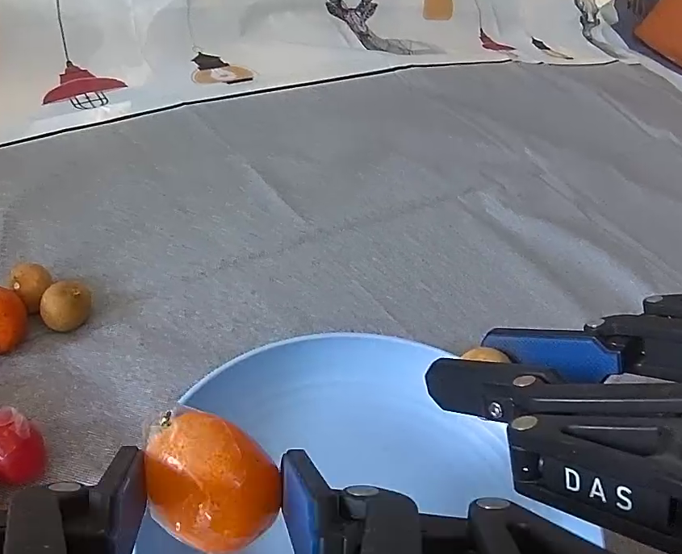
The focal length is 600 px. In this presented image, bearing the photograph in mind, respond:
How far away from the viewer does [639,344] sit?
193mm

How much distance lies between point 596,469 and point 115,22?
1.889 feet

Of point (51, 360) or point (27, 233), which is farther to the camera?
point (27, 233)

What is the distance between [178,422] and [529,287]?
1.036 ft

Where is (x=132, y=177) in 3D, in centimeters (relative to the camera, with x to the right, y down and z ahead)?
(-14.8, -7.3, 41.3)

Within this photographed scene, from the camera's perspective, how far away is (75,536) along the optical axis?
0.282ft

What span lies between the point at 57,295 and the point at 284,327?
125 mm

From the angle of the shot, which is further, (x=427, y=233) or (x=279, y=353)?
(x=427, y=233)

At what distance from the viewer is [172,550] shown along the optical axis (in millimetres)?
202

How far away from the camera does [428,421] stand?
28.9 centimetres

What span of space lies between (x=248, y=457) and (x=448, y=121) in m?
0.508

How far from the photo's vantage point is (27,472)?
8.57 inches

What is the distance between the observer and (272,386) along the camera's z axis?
0.908 ft

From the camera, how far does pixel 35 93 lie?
0.479 metres

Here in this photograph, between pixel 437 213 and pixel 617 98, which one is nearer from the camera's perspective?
pixel 437 213

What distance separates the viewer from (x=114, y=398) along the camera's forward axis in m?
0.271

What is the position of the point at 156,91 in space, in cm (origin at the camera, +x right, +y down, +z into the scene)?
(-16.5, -17.5, 52.3)

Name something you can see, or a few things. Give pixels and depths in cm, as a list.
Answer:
- wrapped orange [211, 478]: 13.3 cm
- blue plate [363, 401]: 29.0 cm
